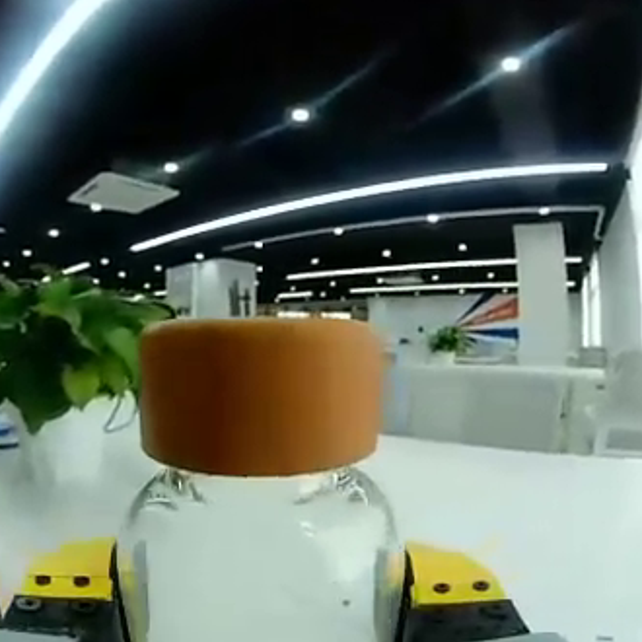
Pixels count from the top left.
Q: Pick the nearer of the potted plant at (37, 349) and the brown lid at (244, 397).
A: brown lid
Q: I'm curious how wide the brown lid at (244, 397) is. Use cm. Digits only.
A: 2.9
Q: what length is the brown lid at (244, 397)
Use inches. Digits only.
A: 2.0
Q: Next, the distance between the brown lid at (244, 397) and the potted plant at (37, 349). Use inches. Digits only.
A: 18.6
